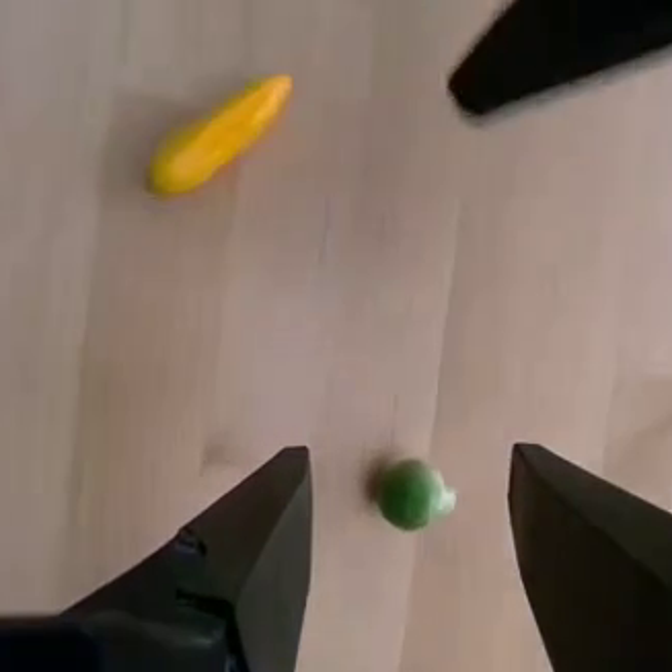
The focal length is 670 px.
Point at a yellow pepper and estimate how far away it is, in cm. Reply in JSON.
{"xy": [208, 142], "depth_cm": 23.2}
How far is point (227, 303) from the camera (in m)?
0.253
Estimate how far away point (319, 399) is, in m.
0.268
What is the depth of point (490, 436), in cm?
29.8
